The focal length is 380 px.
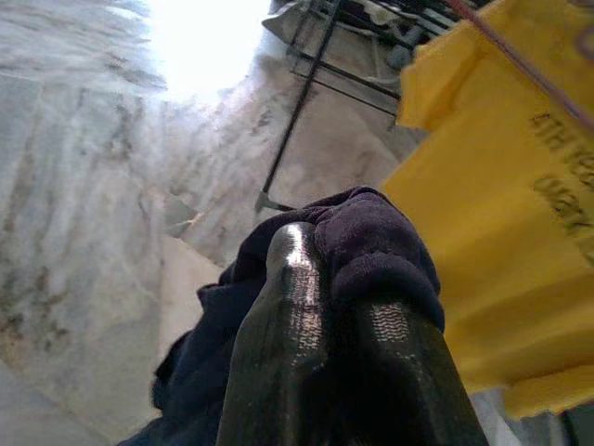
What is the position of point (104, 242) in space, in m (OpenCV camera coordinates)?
(-0.421, 0.045, 0.803)

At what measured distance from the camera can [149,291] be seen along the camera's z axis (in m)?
0.786

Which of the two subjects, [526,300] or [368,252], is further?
[526,300]

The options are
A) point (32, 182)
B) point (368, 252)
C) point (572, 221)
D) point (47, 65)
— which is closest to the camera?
point (368, 252)

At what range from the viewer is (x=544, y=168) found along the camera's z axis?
1.392 ft

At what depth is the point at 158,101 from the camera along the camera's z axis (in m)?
1.080

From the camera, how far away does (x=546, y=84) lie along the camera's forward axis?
1.315 feet

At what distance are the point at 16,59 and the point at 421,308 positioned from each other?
124.4 cm

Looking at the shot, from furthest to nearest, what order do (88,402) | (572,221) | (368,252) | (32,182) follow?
(32,182) > (88,402) > (572,221) > (368,252)

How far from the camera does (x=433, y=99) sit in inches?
19.14

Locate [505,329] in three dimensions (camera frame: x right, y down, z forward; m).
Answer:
(0.269, 0.142, 0.494)

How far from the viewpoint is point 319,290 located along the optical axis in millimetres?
64

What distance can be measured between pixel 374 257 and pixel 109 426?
0.748 meters

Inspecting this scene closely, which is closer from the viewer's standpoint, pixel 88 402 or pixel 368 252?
pixel 368 252

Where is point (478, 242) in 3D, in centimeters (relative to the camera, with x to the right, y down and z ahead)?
(23.4, 2.7, 49.5)

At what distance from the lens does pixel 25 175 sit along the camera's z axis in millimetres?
814

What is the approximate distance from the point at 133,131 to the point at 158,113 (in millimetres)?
104

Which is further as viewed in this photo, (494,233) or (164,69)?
(164,69)

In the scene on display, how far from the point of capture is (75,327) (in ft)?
2.279

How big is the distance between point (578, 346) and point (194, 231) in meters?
0.754

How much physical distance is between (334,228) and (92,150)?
0.993m

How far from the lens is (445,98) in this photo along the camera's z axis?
484mm

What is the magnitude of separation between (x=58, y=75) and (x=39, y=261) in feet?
1.778
